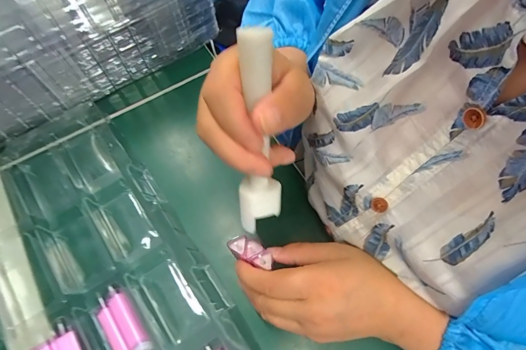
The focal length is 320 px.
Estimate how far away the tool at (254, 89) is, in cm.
20.3
